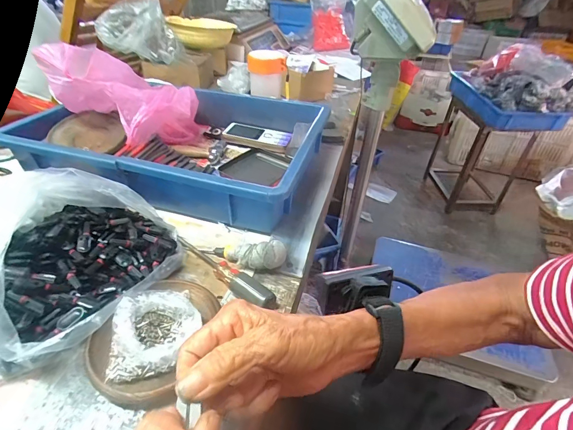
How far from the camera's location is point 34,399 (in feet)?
0.87

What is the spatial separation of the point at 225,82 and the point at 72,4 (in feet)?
1.48

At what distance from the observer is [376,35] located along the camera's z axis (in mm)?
601

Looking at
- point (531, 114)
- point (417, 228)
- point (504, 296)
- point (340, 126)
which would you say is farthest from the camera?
point (417, 228)

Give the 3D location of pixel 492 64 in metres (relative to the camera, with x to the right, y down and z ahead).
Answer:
(0.771, -0.563, 1.239)

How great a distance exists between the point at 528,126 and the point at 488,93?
0.18 meters

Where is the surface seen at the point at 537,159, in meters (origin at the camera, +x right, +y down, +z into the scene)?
(1.255, -0.276, 1.651)

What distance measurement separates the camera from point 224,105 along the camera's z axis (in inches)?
24.31

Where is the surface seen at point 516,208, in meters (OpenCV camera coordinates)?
(1.050, -0.029, 1.512)

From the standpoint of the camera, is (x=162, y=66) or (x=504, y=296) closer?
(x=504, y=296)

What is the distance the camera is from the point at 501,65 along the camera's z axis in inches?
46.58

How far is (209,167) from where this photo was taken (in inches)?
21.25

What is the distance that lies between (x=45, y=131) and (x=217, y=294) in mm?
389

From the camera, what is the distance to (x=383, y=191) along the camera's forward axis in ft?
5.46

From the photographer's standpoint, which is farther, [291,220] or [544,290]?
[291,220]

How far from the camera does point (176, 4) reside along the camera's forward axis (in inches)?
46.59

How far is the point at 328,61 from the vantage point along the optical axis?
1160 millimetres

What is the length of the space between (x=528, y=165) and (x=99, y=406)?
201.9 cm

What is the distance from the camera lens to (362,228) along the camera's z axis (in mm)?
1424

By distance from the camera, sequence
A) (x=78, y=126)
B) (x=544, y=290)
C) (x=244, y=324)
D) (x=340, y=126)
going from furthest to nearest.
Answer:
(x=340, y=126) > (x=78, y=126) > (x=544, y=290) > (x=244, y=324)

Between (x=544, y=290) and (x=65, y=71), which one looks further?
(x=65, y=71)

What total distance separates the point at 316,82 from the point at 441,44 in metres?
2.13

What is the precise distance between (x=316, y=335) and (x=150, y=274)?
20.6 centimetres
